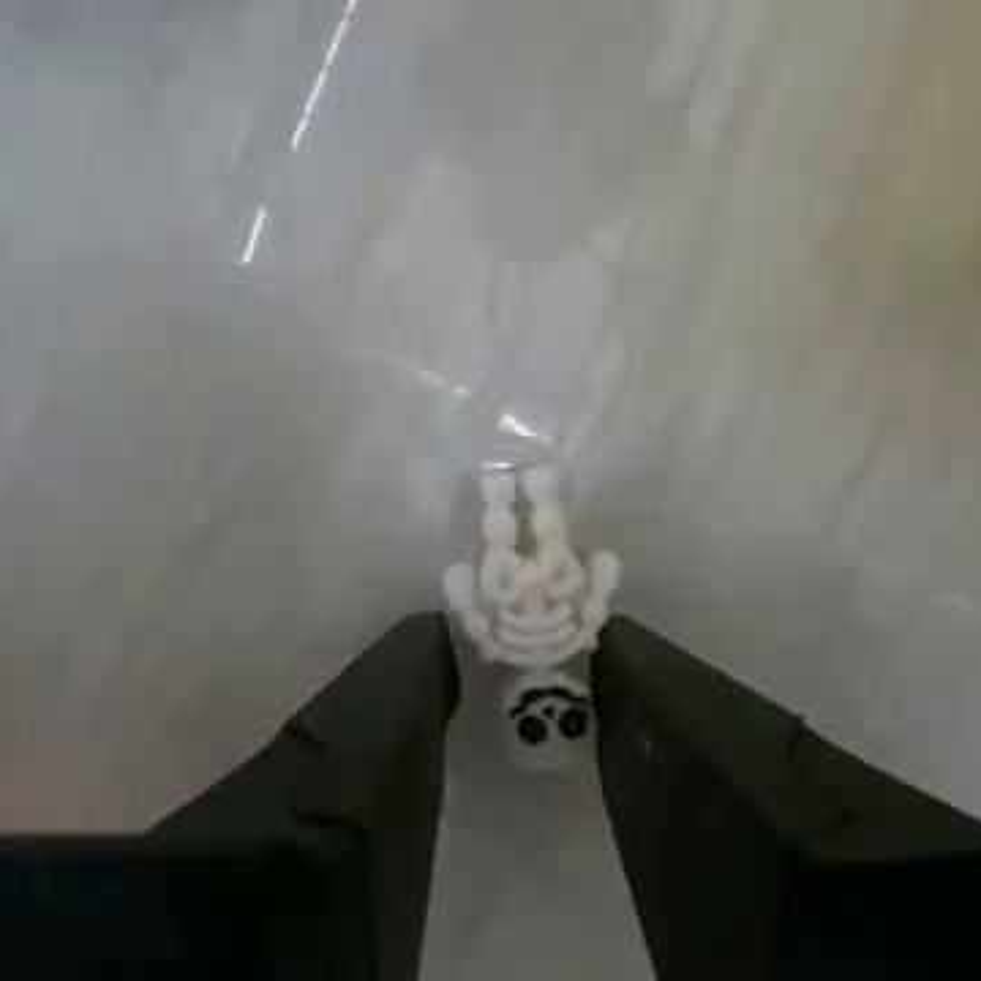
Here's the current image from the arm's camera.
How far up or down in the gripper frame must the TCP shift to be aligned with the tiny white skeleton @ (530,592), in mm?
Up 13 millimetres.
